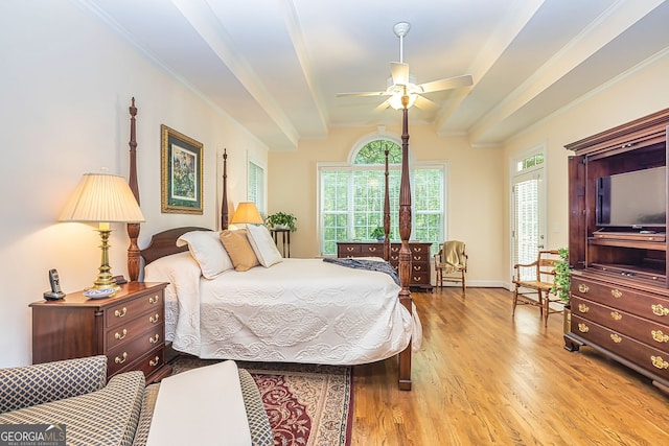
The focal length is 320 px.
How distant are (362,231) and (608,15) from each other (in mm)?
4392

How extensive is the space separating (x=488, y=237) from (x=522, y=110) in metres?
2.52

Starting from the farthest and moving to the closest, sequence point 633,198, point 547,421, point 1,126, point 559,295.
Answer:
point 559,295 > point 633,198 > point 547,421 > point 1,126

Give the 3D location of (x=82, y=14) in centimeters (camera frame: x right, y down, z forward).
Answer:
(-162, -134, 203)

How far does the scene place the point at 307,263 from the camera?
3.34 metres

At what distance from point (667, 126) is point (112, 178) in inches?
144

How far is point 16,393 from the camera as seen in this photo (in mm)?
1036

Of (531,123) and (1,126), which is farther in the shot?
(531,123)

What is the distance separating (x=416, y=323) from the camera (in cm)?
234

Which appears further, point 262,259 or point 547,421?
point 262,259

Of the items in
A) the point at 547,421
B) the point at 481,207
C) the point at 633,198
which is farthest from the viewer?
the point at 481,207

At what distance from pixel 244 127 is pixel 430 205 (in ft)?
11.8

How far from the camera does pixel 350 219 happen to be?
20.2ft

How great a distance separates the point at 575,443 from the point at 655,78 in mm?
3123

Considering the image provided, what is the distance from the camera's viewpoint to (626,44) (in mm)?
2559

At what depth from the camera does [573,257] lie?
10.2 feet

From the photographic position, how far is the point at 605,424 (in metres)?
1.90

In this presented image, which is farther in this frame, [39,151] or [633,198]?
[633,198]

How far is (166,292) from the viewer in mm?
2473

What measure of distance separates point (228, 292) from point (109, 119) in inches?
59.8

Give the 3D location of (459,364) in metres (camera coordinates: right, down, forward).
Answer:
(1.07, 1.21, 2.70)

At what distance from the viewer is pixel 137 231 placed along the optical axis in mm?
2320

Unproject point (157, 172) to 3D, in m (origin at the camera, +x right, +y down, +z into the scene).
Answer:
(-1.58, -0.45, 2.82)
